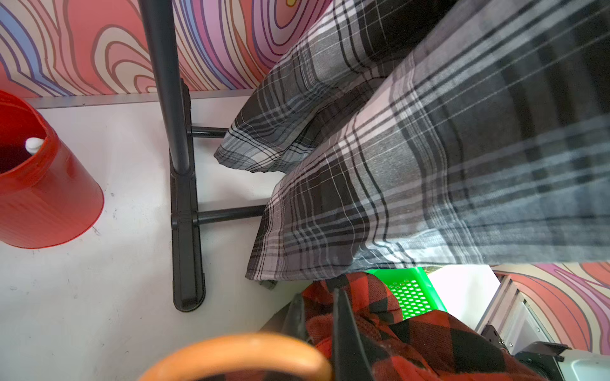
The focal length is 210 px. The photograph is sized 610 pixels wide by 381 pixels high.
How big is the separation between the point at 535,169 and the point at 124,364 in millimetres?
409

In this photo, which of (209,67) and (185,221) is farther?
(209,67)

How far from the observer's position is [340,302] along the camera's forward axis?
85 mm

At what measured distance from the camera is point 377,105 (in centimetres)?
13.2

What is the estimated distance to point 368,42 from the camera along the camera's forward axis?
16.4 cm

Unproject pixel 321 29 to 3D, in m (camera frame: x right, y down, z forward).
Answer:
(0.013, -0.126, 0.181)

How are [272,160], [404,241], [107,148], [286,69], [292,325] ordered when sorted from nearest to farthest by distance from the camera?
[292,325] < [404,241] < [286,69] < [272,160] < [107,148]

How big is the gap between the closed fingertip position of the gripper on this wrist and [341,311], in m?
0.021

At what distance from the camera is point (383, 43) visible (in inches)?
6.33

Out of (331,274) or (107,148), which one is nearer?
(331,274)

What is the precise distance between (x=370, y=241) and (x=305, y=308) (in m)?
0.141

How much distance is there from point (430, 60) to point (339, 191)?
0.303 feet

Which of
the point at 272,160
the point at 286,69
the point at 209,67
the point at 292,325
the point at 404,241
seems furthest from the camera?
the point at 209,67

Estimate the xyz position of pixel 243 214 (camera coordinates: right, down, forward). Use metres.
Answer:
(-0.107, 0.043, 0.364)

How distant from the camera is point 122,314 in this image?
27.2 cm

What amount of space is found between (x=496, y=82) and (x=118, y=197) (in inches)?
17.13

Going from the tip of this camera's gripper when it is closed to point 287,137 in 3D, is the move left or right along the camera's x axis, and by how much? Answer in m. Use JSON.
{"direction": "left", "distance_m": 0.024}

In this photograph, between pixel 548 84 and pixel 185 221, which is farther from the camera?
pixel 185 221

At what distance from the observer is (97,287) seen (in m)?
0.273

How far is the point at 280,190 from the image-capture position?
25.4 cm

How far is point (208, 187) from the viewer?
1.250 feet

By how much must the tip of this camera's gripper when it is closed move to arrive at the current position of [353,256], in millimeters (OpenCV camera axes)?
(36, -2, 67)

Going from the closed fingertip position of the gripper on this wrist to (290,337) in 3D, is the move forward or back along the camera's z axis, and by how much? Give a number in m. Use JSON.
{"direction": "back", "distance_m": 0.028}

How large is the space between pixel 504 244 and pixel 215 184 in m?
0.388

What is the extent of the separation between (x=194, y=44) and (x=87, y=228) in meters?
0.339

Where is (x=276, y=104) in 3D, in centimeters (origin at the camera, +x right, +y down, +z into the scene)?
(-3.3, -8.6, 23.6)

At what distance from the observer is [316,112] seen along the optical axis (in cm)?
24.7
